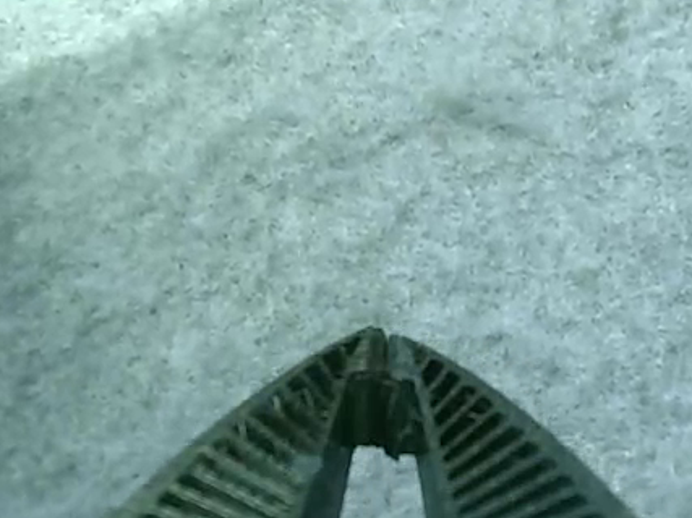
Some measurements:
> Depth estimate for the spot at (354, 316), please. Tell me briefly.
Looking through the camera, the spot at (354, 316) is about 6.7 inches away.
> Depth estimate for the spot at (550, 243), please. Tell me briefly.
Looking through the camera, the spot at (550, 243) is about 6.6 inches away.
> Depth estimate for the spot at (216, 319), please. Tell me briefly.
Looking through the camera, the spot at (216, 319) is about 6.9 inches away.
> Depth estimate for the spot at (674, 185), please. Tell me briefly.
Looking through the camera, the spot at (674, 185) is about 6.6 inches away.
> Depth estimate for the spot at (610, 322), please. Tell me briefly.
Looking through the camera, the spot at (610, 322) is about 6.2 inches away.
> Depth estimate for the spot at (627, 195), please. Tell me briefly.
Looking through the camera, the spot at (627, 195) is about 6.6 inches away.
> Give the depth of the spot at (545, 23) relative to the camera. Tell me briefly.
The camera sees the spot at (545, 23) at a depth of 7.5 inches.
